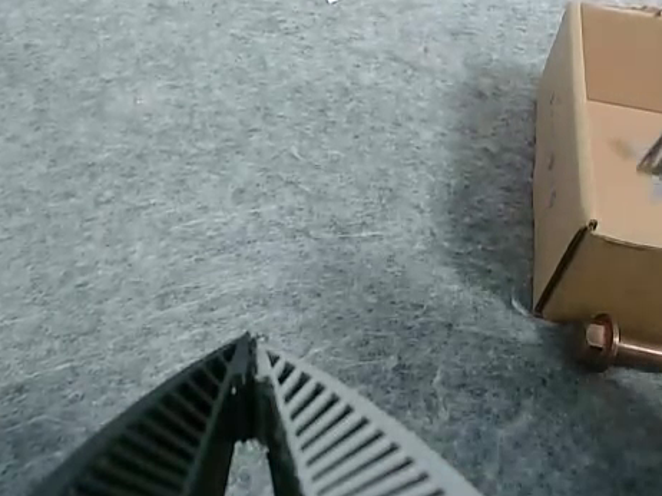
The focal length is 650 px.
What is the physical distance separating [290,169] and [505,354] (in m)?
0.123

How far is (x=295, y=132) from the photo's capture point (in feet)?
1.018

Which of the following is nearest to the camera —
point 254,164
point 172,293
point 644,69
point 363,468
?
point 363,468

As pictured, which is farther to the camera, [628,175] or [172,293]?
[628,175]

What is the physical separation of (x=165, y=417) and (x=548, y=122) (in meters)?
0.244

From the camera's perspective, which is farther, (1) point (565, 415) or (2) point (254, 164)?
(2) point (254, 164)

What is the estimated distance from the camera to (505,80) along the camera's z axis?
35.6cm

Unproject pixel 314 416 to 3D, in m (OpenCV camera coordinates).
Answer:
(-0.003, 0.027, 0.104)

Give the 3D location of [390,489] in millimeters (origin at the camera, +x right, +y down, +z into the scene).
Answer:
(8, 32, 87)

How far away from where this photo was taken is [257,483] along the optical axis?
19.3 centimetres

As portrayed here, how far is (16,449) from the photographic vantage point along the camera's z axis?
19.3 centimetres

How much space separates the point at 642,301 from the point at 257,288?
0.135 m

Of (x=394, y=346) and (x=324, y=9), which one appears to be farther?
(x=324, y=9)

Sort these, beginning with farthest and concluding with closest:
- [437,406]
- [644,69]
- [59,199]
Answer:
[644,69]
[59,199]
[437,406]

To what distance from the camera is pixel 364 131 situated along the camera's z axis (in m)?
0.316

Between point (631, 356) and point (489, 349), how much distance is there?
0.155 ft

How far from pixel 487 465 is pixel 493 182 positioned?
0.449ft

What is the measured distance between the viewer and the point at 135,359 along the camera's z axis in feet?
0.717

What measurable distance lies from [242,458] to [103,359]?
61mm

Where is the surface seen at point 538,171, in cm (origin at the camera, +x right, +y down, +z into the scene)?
(9.2, -3.4, 29.4)

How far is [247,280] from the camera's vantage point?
0.246m

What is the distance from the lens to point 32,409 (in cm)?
20.3

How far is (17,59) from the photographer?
0.333 metres
